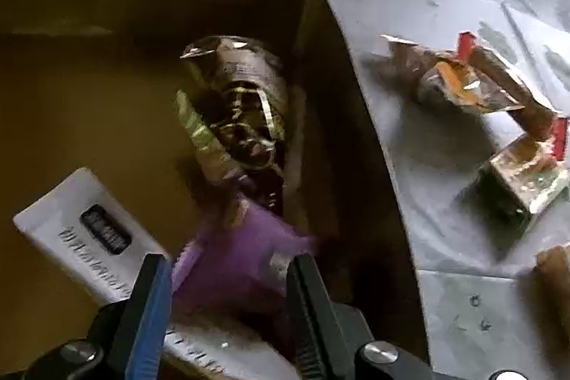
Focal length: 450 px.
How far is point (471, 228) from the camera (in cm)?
23.0
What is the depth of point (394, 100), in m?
0.286
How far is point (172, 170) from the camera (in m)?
0.225
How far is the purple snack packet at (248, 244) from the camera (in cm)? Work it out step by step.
Actual size ≈ 4.3 cm
Edge pixels: (216, 308), (267, 209)
Size in pixels = sqrt((267 - 216)^2 + (308 - 209)^2) = 111 px
Depth = focal length * actual size / size in pixels = 450 * 4.3 / 111 = 17.4 cm
